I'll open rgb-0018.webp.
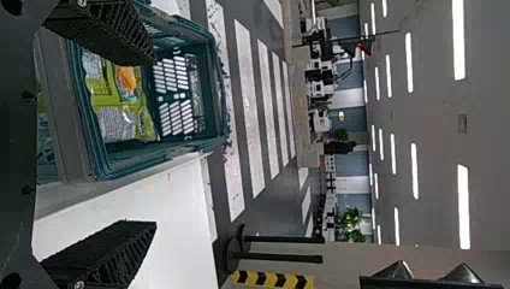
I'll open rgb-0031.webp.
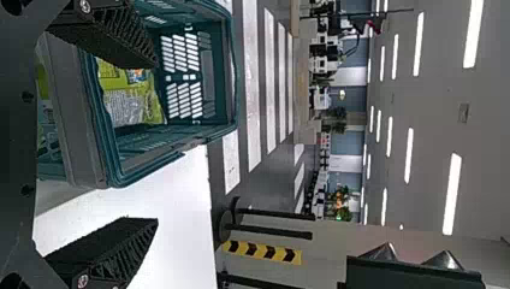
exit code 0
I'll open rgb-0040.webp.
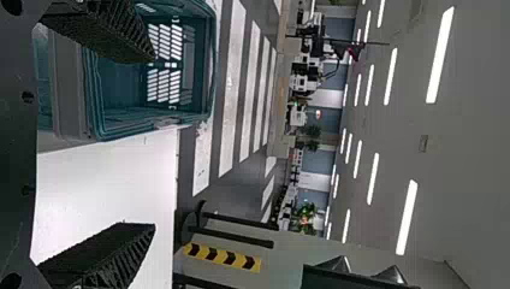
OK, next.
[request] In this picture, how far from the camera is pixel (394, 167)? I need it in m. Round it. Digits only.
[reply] 4.8
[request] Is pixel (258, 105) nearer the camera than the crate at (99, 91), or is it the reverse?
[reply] crate at (99, 91)
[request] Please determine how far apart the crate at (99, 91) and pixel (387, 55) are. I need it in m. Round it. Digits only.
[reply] 7.5
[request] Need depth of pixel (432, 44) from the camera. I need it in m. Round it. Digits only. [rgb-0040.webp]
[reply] 3.9
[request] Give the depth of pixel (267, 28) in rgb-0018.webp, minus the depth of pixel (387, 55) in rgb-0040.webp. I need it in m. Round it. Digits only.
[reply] -1.8
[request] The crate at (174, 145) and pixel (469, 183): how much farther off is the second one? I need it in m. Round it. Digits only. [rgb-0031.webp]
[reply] 2.9
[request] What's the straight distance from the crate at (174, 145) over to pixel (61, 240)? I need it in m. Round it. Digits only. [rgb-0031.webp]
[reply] 0.2
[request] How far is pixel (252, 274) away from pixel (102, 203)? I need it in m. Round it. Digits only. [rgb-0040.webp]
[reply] 2.3
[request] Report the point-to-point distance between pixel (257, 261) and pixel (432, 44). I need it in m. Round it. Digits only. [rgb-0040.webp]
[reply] 4.1
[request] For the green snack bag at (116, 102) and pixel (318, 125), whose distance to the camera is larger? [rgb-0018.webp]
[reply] pixel (318, 125)
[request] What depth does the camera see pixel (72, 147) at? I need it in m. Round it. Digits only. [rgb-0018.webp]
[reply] 0.2
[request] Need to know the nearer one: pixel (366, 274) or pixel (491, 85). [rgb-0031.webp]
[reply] pixel (366, 274)
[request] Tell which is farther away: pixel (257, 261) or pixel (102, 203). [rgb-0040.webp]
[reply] pixel (257, 261)
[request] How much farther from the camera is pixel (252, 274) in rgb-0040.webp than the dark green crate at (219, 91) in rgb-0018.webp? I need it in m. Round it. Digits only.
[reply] 2.0
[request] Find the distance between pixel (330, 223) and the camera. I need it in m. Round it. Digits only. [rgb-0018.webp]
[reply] 9.7
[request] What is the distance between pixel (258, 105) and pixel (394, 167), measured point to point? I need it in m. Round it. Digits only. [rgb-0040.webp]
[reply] 2.8
